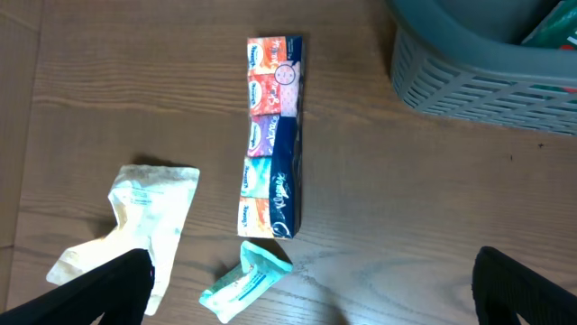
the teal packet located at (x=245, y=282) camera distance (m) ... 0.386
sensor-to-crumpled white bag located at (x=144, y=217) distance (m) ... 0.426
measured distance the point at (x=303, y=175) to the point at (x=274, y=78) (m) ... 0.142
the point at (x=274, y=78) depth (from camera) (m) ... 0.380
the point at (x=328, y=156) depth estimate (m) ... 0.423
